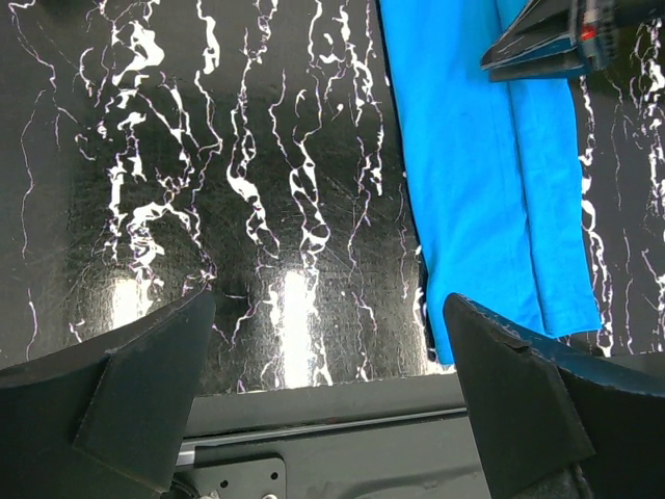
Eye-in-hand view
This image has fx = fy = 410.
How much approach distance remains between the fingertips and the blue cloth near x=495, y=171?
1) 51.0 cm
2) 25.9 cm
2) 25.9 cm

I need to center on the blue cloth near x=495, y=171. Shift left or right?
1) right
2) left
1) right

